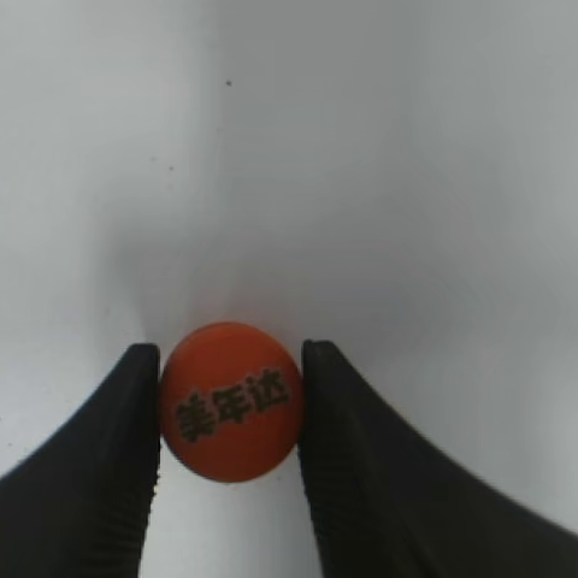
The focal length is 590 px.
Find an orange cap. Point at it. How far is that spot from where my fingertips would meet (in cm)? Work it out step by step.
Where the fingertips would meet: at (233, 391), depth ≈ 12.1 cm
Orange cap: at (231, 384), depth ≈ 11.2 cm
Ahead = object depth - fingertip depth = 11.2 - 12.1 = -0.9 cm
Right of the fingertips ≈ 0.0 cm
Down from the fingertips ≈ -0.3 cm
Distance = √(ahead² + right² + down²) = √((-0.9)² + 0.0² + (-0.3)²) = 0.9 cm
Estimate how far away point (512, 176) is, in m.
0.119
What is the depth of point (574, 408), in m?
0.130
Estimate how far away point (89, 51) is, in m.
0.115
